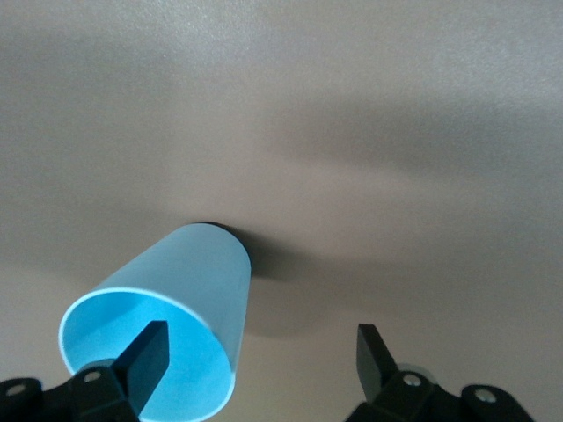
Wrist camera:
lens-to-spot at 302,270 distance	21 cm
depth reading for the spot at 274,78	17 cm
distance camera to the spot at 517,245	19 cm
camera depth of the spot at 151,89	17 cm
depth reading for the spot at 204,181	19 cm
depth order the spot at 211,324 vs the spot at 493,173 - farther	the spot at 493,173
